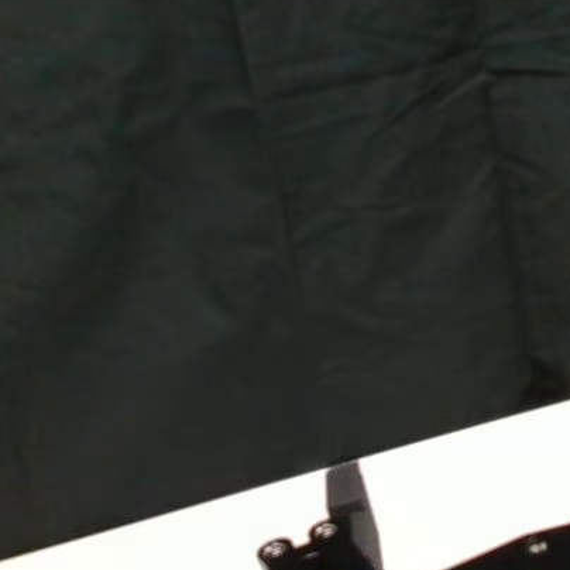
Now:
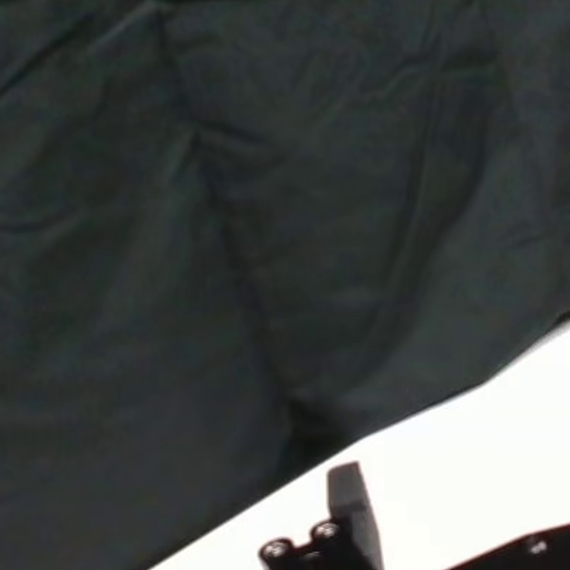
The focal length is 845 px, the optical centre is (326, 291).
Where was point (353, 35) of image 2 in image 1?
out of view
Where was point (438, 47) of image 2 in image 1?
out of view
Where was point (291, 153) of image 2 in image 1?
[562, 182]
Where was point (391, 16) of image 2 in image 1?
out of view
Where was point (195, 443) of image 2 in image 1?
[461, 368]
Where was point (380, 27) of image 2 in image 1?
out of view
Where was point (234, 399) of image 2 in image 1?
[492, 346]
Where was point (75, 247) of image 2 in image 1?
[409, 225]
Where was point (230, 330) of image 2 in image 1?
[497, 298]
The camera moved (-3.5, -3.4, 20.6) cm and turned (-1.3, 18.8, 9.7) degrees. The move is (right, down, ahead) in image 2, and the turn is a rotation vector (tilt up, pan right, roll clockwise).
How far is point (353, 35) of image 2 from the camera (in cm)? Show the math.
Match in image 1: out of view, so can't triangulate
Estimated depth ~ 42.8 cm
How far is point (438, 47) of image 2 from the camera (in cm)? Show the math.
Match in image 1: out of view, so can't triangulate
Estimated depth ~ 45.4 cm
